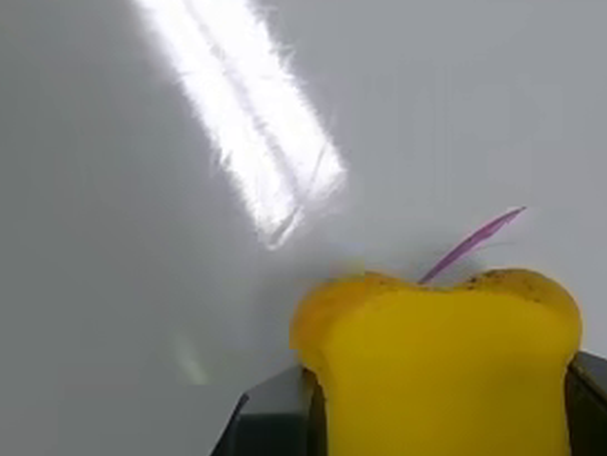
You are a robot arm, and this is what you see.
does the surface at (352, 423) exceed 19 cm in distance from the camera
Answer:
No
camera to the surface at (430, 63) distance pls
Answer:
12.1 cm
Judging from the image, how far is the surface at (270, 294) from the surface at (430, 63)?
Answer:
3.8 cm
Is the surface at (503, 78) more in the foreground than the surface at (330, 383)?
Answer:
No
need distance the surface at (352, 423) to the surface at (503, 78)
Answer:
5.8 cm
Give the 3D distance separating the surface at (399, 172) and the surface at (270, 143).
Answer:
1.7 cm
